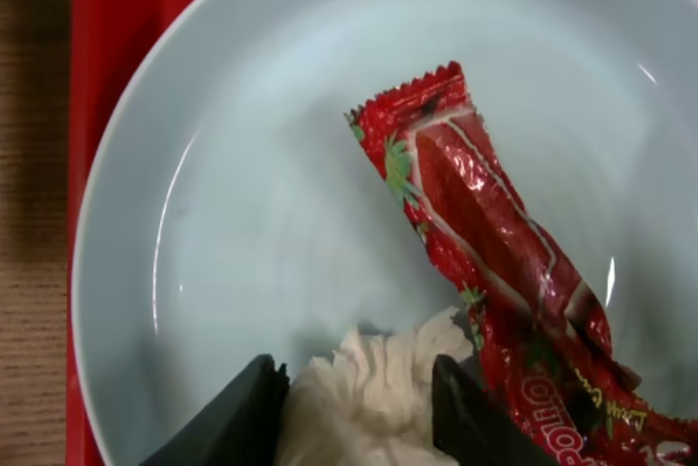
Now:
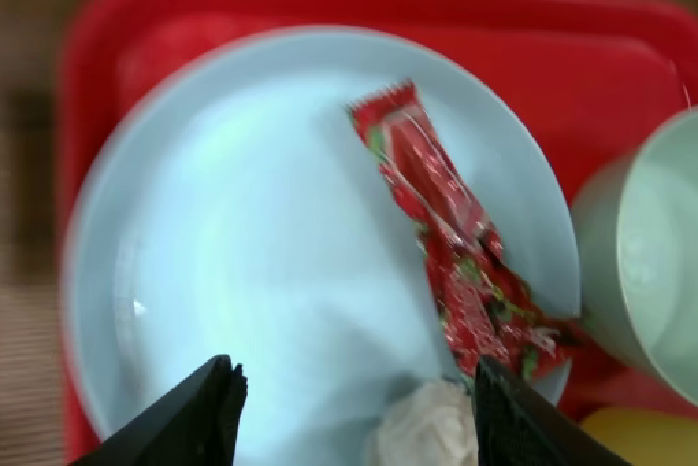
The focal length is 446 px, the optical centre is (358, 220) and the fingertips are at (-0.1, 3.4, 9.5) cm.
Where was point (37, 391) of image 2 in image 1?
[36, 409]
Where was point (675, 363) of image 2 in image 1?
out of view
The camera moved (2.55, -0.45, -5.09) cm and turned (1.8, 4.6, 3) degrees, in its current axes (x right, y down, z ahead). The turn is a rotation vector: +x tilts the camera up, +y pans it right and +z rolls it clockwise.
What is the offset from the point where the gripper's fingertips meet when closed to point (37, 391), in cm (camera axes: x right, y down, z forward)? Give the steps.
Same point in image 1: (36, 409)
Lens distortion: small
Corrected for the turn = (36, 409) rotated by (-1.8, -4.6, -3) degrees = (-16, 458)
Parallax in y = 458 − 391 = 67 px
Pixels from centre = 458 − 220 = 238 px
Depth = (focal length × move down − pixels from centre × move ahead) / parallax = (446 × (-0.45) − 238 × (-5.09)) / 67 = (-200.7 − (-1211.42)) / 67 = 1010.72 / 67 = 15.1 cm
Right of the camera ≈ -11.0 cm
Down from the camera ≈ 5.9 cm
Offset = (right, down, depth) − fingertips = (-11.0, 5.9, 15.1) − (-0.1, 3.4, 9.5) = (-10.9, 2.5, 5.6) cm
Between the fingers? no
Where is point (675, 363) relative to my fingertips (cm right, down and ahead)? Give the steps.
Same point in image 1: out of view, so can't triangulate
Estimated depth ≈ 18.8 cm
Right of the camera ≈ 13.6 cm
Down from the camera ≈ 6.1 cm
Offset = (right, down, depth) − fingertips = (13.6, 6.1, 18.8) − (-0.1, 3.4, 9.5) = (13.7, 2.7, 9.3) cm
Between the fingers? no
